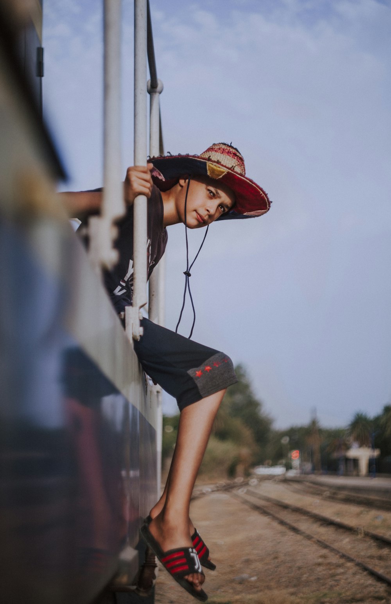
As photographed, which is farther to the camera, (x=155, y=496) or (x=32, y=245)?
(x=155, y=496)

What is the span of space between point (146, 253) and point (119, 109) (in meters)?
0.77

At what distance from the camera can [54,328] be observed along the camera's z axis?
0.73 meters

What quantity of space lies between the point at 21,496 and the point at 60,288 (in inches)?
10.4

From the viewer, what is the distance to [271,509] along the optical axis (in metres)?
20.6

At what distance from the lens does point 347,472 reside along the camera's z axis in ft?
177

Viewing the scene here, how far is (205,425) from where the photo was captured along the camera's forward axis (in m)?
1.84

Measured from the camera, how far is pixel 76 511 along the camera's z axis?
84 centimetres

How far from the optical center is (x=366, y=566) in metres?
8.65

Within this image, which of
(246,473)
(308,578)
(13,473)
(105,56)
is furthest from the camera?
(246,473)

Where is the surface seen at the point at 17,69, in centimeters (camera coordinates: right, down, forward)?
(-17, -23, 58)

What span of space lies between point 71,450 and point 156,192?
57.3 inches

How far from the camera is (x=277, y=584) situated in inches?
331

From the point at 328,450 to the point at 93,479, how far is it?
205ft

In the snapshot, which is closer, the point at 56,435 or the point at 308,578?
the point at 56,435

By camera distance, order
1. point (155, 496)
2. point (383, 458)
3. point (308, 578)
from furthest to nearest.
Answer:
point (383, 458), point (308, 578), point (155, 496)

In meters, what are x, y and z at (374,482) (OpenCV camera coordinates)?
(8.52, 8.59, 28.28)

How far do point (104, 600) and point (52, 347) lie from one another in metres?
1.28

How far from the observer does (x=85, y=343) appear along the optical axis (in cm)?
92

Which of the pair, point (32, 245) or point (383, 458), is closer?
point (32, 245)

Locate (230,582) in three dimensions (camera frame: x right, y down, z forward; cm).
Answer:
(51, 417, 885)

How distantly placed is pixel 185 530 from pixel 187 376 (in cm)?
46

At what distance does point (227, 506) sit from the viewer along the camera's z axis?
74.3ft
